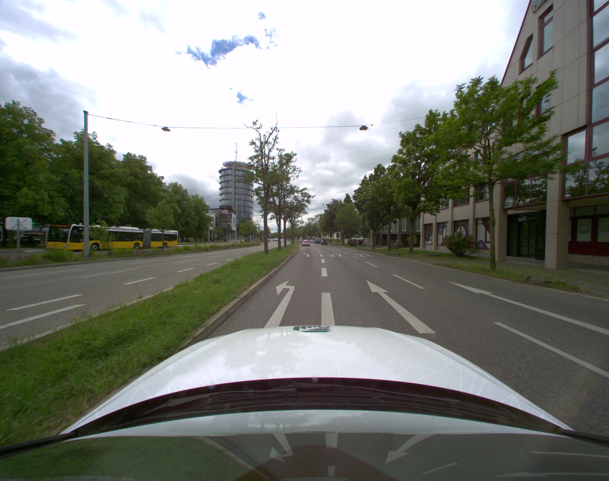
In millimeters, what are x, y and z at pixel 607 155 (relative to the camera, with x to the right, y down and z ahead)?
(12736, -3543, 9729)

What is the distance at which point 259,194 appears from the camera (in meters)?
27.3

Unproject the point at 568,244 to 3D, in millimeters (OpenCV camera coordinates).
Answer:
(16441, 349, 14425)

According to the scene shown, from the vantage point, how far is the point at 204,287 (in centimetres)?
588

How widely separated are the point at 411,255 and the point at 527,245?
9.19 metres

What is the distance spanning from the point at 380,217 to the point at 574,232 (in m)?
20.0

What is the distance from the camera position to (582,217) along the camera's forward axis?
13.7 meters

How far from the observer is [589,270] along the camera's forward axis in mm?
10592

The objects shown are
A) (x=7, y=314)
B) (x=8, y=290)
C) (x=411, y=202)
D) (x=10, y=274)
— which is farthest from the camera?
(x=411, y=202)

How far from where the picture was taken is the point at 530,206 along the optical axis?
14.4 metres

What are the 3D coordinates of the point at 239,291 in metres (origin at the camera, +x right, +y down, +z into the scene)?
(-1.78, 1.32, 5.84)

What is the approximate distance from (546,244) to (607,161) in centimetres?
430

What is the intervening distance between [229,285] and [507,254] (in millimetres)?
22516

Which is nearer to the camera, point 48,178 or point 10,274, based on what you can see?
point 10,274

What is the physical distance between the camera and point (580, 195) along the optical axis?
35.2ft

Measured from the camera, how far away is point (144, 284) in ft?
24.6

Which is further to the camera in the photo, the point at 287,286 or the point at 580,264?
the point at 580,264

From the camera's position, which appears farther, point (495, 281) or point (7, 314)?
point (495, 281)

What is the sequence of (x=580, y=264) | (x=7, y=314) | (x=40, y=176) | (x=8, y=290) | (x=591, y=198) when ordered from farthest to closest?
1. (x=40, y=176)
2. (x=580, y=264)
3. (x=591, y=198)
4. (x=8, y=290)
5. (x=7, y=314)

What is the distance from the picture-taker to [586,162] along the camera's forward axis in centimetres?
1048

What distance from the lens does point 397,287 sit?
7.09 m

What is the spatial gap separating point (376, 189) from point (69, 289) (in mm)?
23708

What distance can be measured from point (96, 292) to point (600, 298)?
1347 cm
